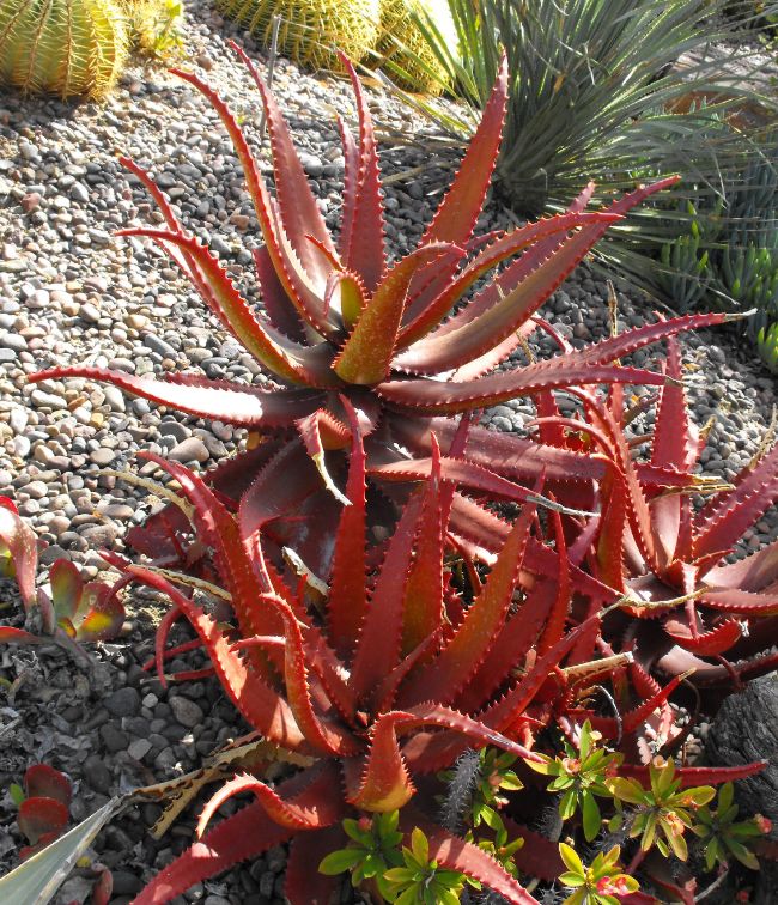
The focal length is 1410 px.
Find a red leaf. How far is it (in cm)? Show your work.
Pixel: (202, 396)
Endpoints: (30, 375), (312, 411)
Span in the image = sqrt((312 - 30)^2 + (411 - 375)^2) = 284 px
Physical span ≈ 26.2 cm
Distance from the camera = focal length * physical span / span in the image = 1410 * 26.2 / 284 = 130.1 cm
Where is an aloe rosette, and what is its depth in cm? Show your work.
Pixel: (381, 335)
Endpoints: (31, 378), (721, 316)
Span in the image = sqrt((721 - 31)^2 + (378 - 316)^2) = 693 px
Physical span ≈ 67.0 cm
Distance from the camera = focal length * physical span / span in the image = 1410 * 67.0 / 693 = 136.3 cm
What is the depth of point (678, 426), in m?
1.44
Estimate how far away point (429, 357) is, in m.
1.41
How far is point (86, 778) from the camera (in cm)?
122.2
